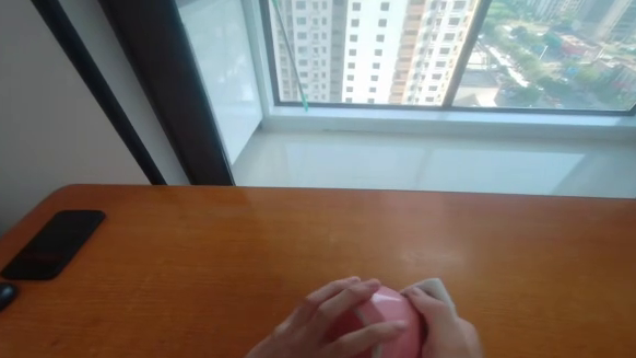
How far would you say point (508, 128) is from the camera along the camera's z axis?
2068mm

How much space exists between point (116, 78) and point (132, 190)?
0.234 m

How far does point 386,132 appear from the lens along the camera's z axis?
2102 millimetres

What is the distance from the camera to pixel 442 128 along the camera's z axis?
204.1 centimetres

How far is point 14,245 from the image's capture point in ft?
1.593

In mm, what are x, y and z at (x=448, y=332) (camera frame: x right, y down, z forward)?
(98, 149, 225)

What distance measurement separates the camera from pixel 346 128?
2.139m

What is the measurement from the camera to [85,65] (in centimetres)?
46.1

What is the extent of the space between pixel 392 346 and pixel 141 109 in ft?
1.844

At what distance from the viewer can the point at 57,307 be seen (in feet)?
1.253

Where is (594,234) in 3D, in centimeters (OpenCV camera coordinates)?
(39.7, 10.6, 47.9)

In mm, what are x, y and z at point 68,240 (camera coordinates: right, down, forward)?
(-377, 121, 490)

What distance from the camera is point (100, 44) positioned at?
19.03 inches

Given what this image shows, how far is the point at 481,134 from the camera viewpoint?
2066 mm
